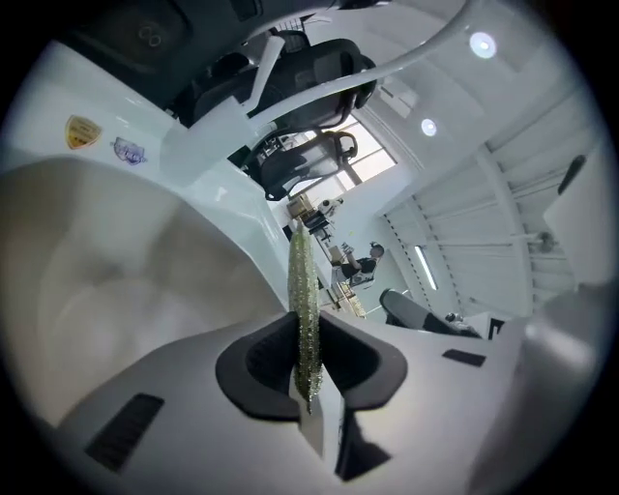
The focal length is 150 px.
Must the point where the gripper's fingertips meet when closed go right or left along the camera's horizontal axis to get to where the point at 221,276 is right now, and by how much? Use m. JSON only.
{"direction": "left", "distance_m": 0.125}

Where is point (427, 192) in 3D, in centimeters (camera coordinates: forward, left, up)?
(228.1, -233.0, 98.8)

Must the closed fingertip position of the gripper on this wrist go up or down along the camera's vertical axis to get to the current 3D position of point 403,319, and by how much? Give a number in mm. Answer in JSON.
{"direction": "down", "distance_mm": 32}

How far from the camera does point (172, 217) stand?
0.12 metres

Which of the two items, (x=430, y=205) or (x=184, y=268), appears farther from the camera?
(x=430, y=205)

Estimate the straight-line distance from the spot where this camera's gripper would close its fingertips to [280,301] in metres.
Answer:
0.10

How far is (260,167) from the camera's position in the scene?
87.8 centimetres

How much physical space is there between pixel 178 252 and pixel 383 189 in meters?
5.27

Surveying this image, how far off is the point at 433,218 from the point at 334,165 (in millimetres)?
2735

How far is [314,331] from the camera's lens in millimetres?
90

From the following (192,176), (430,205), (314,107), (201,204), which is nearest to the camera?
(192,176)

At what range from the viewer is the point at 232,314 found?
0.18 m

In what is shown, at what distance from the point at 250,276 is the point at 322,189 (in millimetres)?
5119

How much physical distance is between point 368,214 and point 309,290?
4.83m

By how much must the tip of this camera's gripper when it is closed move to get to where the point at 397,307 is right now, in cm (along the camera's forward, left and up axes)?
(3.6, -9.6, -2.2)

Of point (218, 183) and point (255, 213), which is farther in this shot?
point (255, 213)

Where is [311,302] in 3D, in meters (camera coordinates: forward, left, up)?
(0.099, -0.003, -0.042)

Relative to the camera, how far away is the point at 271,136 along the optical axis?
0.59m

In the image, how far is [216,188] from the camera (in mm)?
203

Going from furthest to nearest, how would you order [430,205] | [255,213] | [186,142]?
[430,205], [255,213], [186,142]

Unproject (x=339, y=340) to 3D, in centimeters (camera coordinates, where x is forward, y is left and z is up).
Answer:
(7.2, -1.8, -5.5)

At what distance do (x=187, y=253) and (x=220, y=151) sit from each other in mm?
127

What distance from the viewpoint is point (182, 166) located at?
0.401 ft

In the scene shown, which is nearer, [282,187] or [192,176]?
[192,176]

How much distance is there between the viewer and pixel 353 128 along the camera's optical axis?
180.40 inches

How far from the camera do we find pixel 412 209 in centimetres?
279.5
